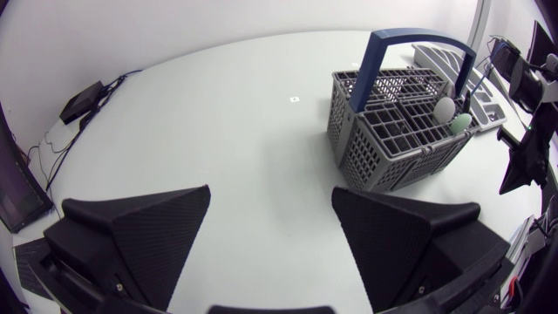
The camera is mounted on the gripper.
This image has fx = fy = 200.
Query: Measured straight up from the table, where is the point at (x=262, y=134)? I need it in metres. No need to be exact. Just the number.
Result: 0.00
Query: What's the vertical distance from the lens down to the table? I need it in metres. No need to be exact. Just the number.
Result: 0.26
